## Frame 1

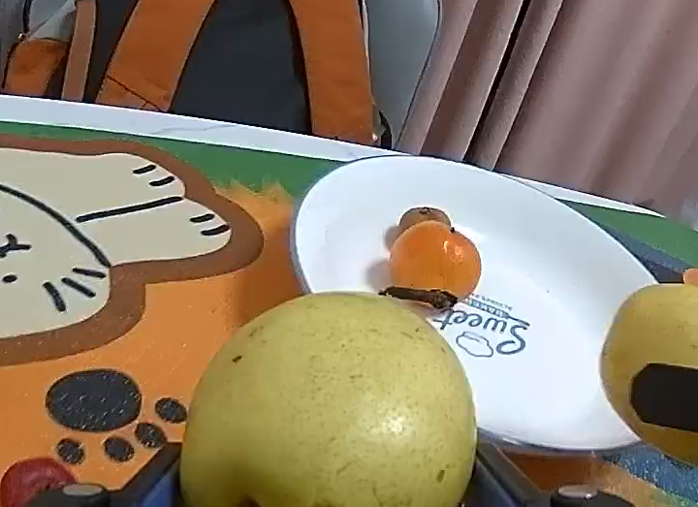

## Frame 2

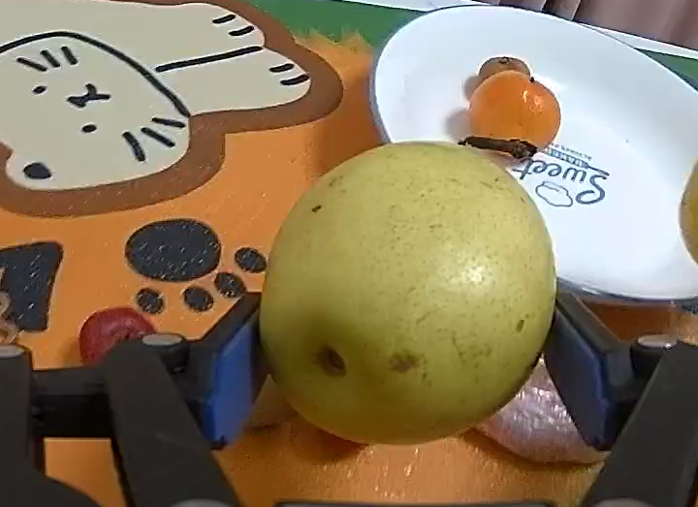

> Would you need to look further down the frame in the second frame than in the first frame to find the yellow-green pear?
No.
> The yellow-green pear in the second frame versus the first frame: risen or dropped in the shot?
Risen.
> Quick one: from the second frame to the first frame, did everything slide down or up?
Down.
